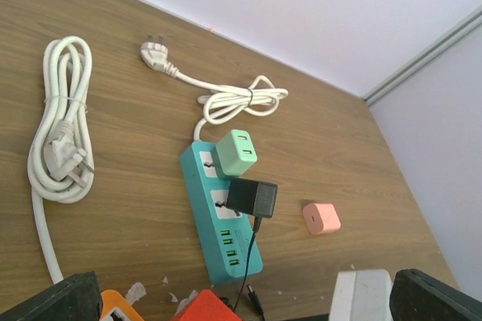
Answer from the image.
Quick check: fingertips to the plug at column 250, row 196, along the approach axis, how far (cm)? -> 20.6 cm
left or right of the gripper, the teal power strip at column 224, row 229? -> left
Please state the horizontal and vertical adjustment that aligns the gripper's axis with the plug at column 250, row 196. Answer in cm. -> right: 0.6 cm, down: 8.4 cm
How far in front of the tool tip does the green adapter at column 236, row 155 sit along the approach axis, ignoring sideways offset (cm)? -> 24.3 cm
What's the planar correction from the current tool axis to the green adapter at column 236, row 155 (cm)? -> left: 0.8 cm, down: 5.6 cm
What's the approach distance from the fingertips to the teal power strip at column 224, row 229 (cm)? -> 20.6 cm
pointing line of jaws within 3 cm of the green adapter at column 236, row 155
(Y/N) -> N
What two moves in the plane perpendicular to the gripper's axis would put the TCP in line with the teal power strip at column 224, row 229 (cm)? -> left: 2.0 cm, down: 12.3 cm
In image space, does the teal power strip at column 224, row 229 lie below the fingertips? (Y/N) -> N
